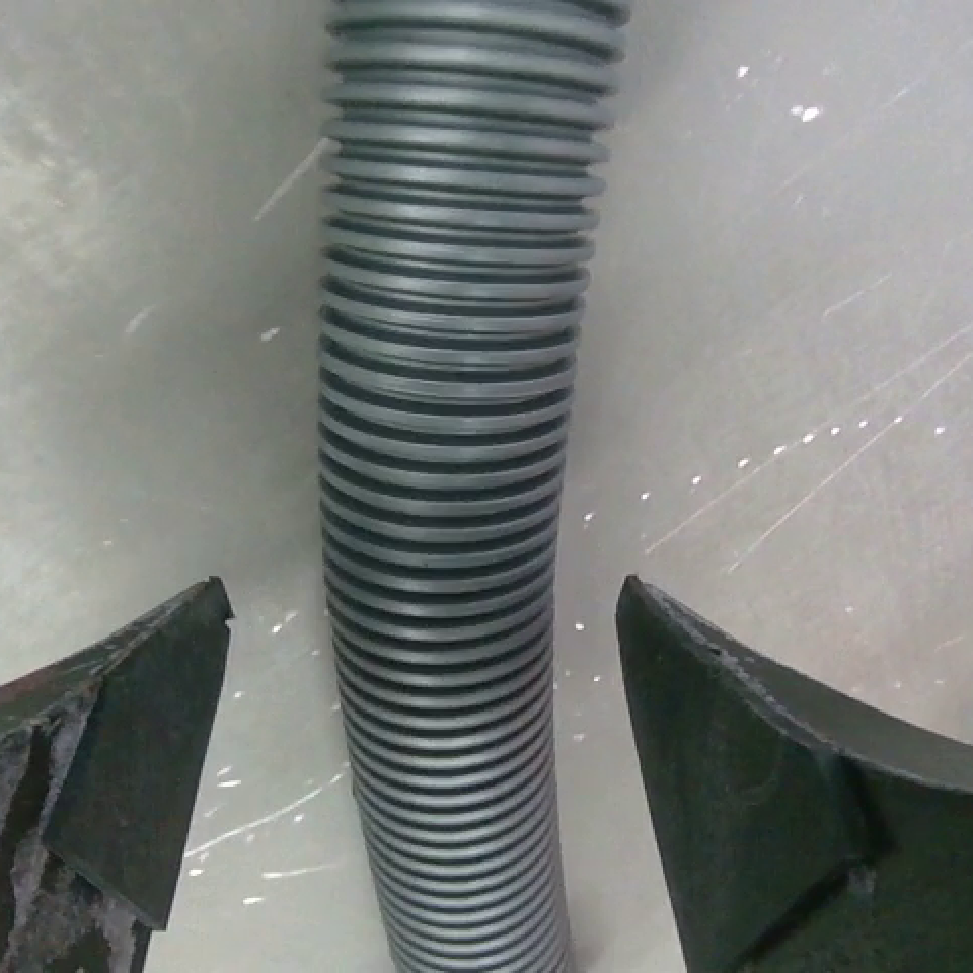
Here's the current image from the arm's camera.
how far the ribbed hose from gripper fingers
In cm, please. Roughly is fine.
~8 cm
